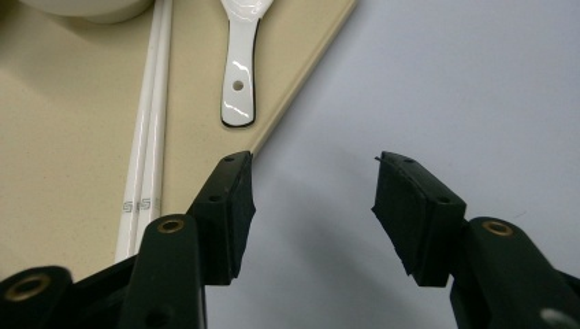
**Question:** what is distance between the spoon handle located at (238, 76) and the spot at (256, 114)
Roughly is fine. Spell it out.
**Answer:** Three centimetres

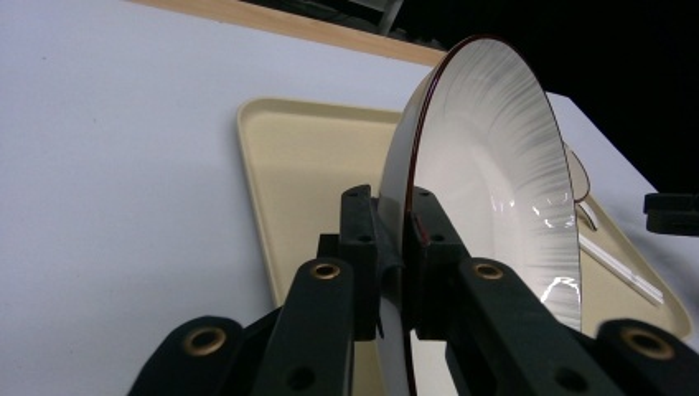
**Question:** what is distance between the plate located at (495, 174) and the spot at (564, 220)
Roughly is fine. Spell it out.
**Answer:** Six centimetres

